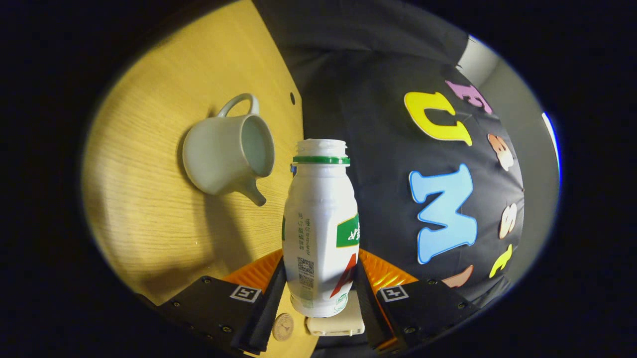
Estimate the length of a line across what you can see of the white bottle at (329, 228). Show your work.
True size ~ 4.8 cm
Opposite edges: (282, 228), (359, 228)
Size in the image = 359 - 282 = 77 px
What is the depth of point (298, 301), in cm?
10.1
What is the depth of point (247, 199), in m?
0.24
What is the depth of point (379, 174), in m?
0.50
